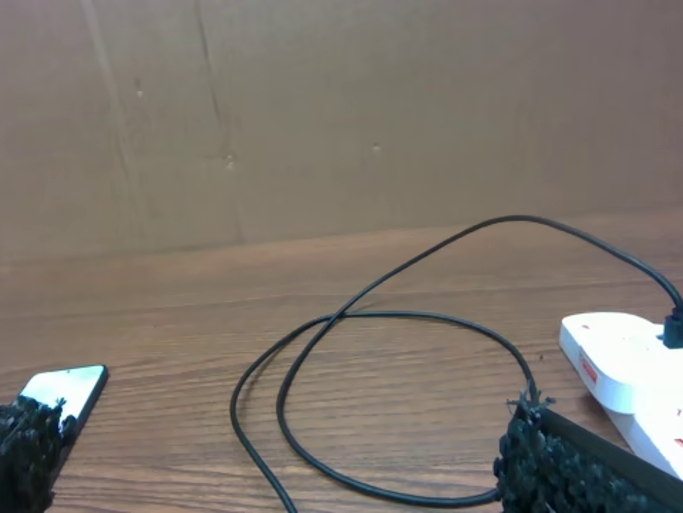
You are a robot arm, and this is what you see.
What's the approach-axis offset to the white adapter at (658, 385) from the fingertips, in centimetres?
13.7
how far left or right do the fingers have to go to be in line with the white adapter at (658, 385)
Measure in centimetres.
21.3 to the right
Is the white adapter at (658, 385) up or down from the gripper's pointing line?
down
